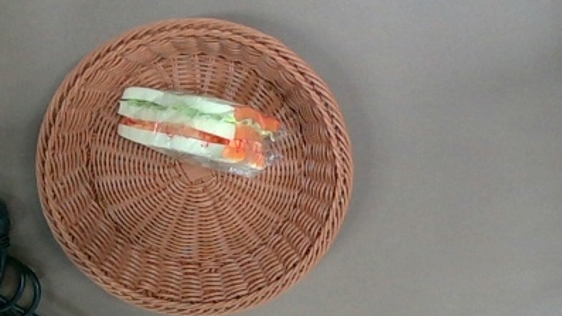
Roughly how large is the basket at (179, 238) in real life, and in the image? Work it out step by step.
Real size ≈ 29.1 cm
Edge pixels: (37, 167), (351, 167)
Size in the image = 351 - 37 = 314 px
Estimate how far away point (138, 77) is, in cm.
52.5
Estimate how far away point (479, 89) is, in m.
0.550
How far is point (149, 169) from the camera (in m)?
0.548
